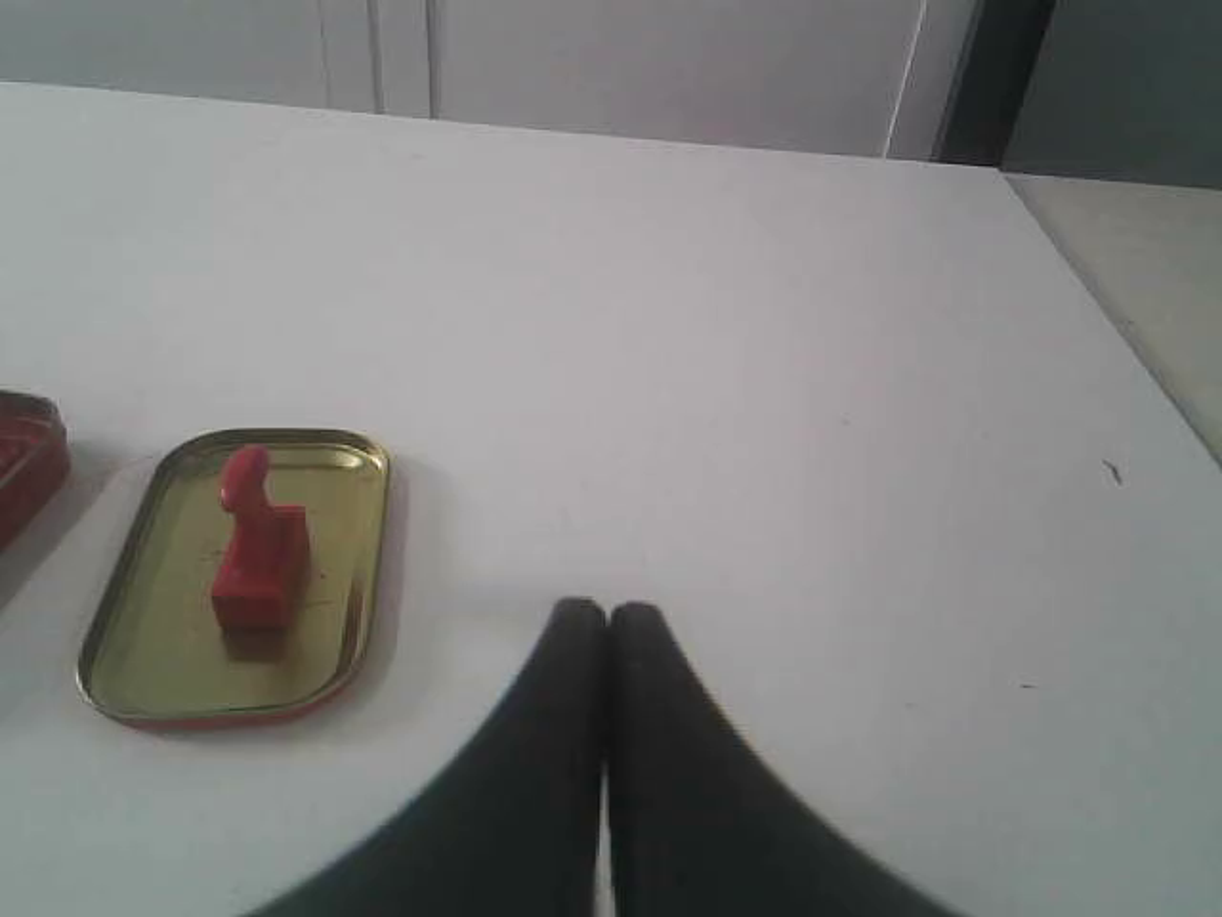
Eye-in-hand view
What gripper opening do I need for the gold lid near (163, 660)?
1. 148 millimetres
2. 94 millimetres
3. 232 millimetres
2
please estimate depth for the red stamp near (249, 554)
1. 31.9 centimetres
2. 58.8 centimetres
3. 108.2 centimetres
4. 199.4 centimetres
1
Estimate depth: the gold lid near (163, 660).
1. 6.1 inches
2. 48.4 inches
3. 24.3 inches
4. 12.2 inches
4
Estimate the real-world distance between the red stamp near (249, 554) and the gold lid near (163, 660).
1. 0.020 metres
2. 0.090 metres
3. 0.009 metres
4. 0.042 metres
4
